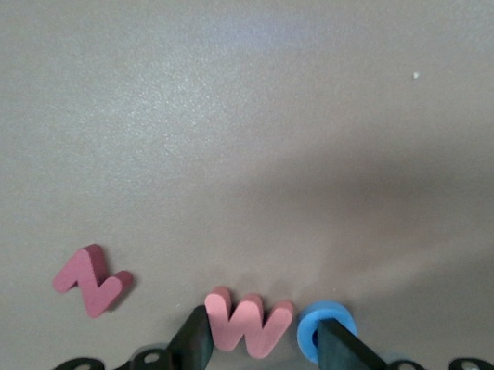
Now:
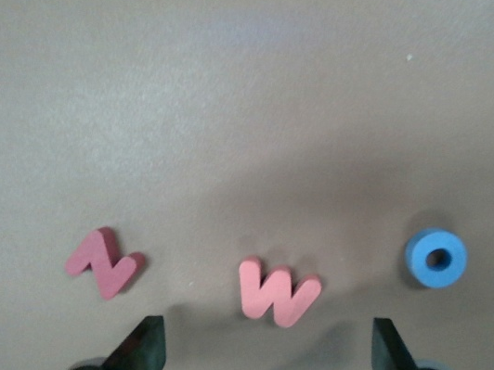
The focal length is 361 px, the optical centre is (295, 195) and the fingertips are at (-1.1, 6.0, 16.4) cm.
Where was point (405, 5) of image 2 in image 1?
[414, 16]
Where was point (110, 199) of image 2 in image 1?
[99, 217]
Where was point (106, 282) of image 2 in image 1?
[92, 300]
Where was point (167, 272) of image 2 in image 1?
[154, 292]
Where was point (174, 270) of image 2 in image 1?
[161, 291]
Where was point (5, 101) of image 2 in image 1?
out of view
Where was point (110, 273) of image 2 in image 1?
[97, 291]
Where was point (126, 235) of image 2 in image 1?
[115, 253]
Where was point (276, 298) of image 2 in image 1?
[247, 329]
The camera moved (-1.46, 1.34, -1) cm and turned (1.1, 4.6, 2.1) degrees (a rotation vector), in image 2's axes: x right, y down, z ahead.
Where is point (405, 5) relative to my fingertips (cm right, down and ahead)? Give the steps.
Same point in image 1: (414, 16)
Lens distortion: small
With the camera's turn undone = (414, 16) rotated by (-1.1, -4.6, -2.1) degrees = (375, 25)
Parallax in x = 375 - 405 = -30 px
Pixels from centre = 375 - 295 = 80 px
Depth = (focal length * move right - pixels from centre * move ahead) / parallax = (361 * (-1.46) - 80 * (-1)) / (-30) = (-527.06 - (-80)) / (-30) = -447.06 / (-30) = 14.9 cm
Right of the camera: about 4.6 cm
Down from the camera: about -8.0 cm
Offset = (right, down, depth) - fingertips = (4.6, -8.0, 14.9) - (-1.1, 6.0, 16.4) = (5.7, -14.0, -1.5) cm
Is that point where the fingertips would close? no
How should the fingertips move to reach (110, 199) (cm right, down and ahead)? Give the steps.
Same point in image 1: (99, 217)
Lens distortion: small
With the camera's turn undone = (99, 217) rotated by (-1.1, -4.6, -2.1) degrees = (60, 233)
Parallax in x = 60 - 110 = -50 px
Pixels from centre = 60 - 295 = -235 px
Depth = (focal length * move right - pixels from centre * move ahead) / parallax = (361 * (-1.46) - (-235) * (-1)) / (-50) = (-527.06 - 235) / (-50) = -762.06 / (-50) = 15.2 cm
Right of the camera = (x - centre x) * depth / focal length = (110 - 295) * 15.2 / 361 = -7.8 cm
Down from the camera = (y - centre y) * depth / focal length = (199 - 195) * 15.2 / 361 = 0.2 cm
Offset = (right, down, depth) - fingertips = (-7.8, 0.2, 15.2) - (-1.1, 6.0, 16.4) = (-6.7, -5.8, -1.2) cm
Is that point where the fingertips would close? no
